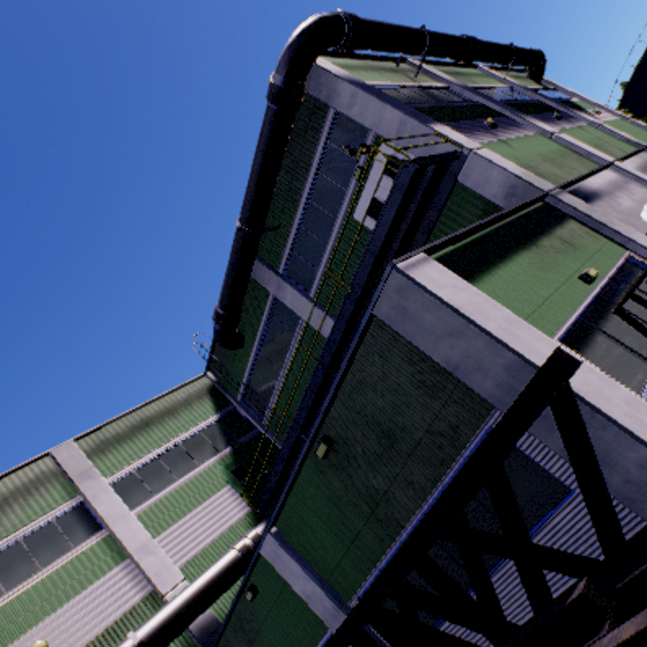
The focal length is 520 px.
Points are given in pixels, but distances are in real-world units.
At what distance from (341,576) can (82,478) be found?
1331cm

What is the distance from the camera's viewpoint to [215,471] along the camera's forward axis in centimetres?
2312

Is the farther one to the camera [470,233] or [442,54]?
[442,54]

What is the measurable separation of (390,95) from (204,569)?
18662mm

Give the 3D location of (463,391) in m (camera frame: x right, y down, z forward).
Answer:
(2.23, 1.07, 8.29)

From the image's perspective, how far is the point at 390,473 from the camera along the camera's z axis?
9.91 m

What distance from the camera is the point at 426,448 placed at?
9161 mm

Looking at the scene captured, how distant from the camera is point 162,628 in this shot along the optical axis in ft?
55.0

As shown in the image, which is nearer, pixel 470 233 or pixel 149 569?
pixel 470 233

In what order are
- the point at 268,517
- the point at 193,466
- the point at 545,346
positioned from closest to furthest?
the point at 545,346 < the point at 268,517 < the point at 193,466

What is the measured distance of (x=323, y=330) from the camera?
20709 mm

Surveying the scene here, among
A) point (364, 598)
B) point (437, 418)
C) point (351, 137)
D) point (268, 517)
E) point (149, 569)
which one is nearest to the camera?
point (437, 418)

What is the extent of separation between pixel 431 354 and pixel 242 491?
16337 millimetres

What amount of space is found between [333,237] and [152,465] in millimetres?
12477

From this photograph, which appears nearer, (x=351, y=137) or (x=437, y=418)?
(x=437, y=418)

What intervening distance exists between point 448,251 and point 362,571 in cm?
705

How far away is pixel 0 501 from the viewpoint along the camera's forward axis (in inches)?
768

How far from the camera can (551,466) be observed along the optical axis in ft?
25.5

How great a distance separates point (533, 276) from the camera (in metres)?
9.96

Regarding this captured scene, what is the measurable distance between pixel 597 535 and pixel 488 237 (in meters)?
5.93

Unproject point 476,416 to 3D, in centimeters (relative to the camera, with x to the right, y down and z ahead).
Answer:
(243, 146, 828)

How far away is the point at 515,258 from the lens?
10.4m

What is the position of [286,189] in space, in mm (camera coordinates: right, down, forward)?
(-1417, -5144, 19806)
